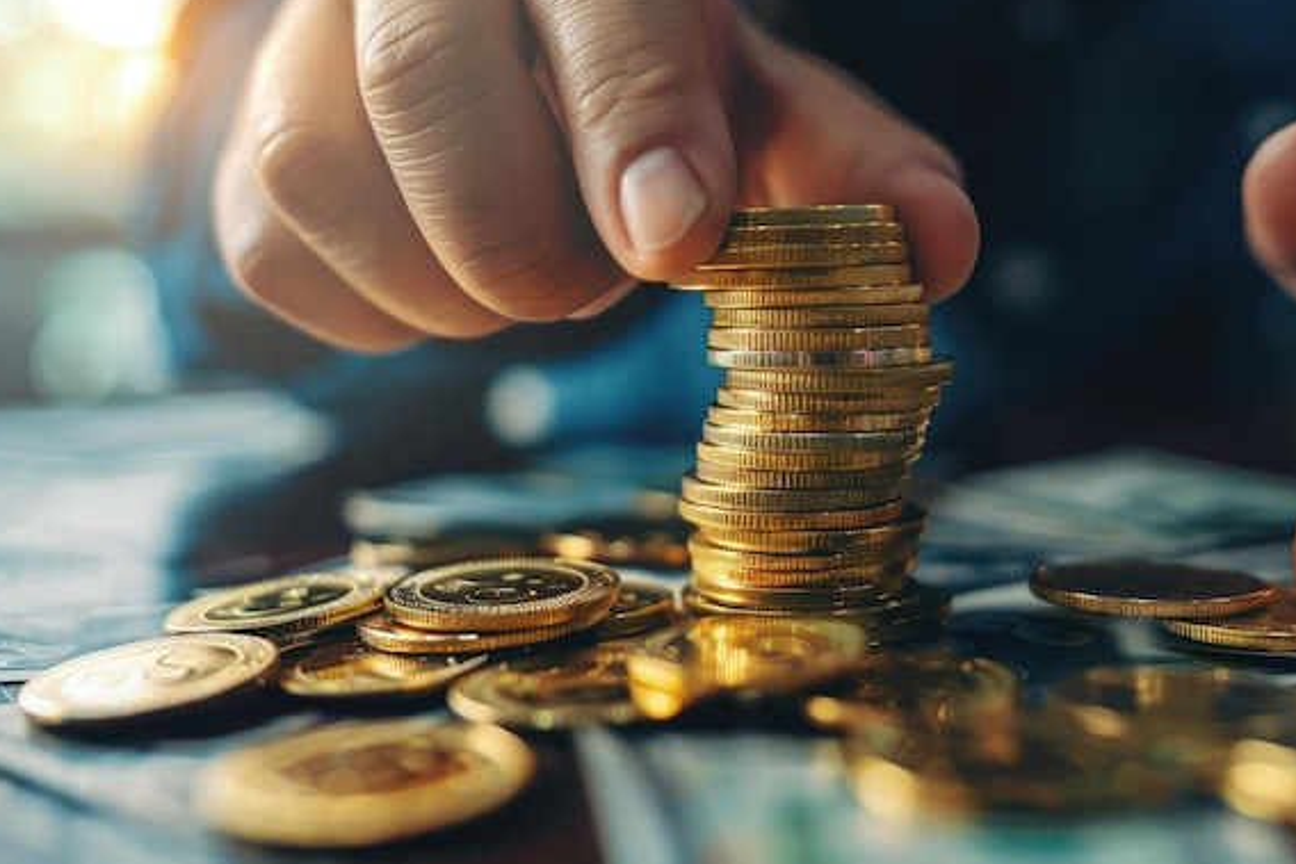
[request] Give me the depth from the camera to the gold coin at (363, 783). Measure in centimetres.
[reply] Maybe 14.6 cm.
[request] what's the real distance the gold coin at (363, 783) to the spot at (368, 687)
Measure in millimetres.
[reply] 19 mm
